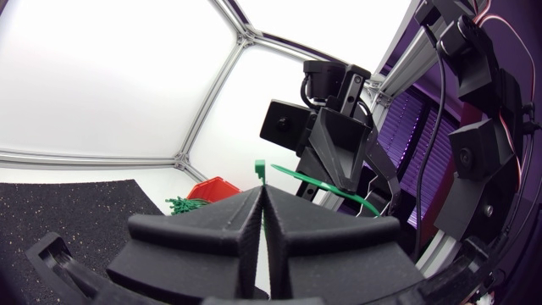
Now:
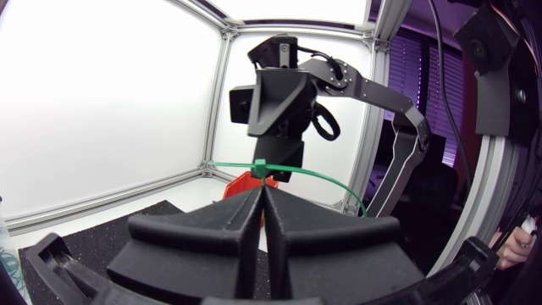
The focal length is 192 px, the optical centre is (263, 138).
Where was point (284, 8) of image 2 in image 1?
[304, 34]
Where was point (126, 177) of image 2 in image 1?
[103, 145]
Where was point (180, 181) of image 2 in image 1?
[152, 166]
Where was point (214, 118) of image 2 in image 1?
[202, 117]
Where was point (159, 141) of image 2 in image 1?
[145, 121]
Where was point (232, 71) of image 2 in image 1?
[235, 77]
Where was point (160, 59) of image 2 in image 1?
[171, 43]
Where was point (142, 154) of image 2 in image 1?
[125, 129]
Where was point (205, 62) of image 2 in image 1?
[212, 59]
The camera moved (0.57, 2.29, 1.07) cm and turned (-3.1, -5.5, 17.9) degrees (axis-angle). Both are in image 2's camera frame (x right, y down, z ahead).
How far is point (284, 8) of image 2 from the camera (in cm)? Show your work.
In image 1: (304, 34)
Lens distortion: too large to triangulate
Estimated depth ≈ 62.2 cm
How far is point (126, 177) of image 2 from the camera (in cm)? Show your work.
In image 1: (103, 145)
Lens distortion: too large to triangulate
Estimated depth ≈ 56.5 cm
